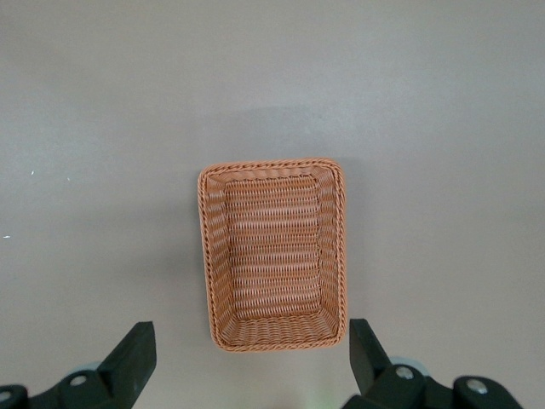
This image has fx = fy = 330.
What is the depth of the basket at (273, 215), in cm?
59.3
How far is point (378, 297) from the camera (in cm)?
64.3
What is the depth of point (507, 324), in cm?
64.9
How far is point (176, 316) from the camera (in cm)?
65.0
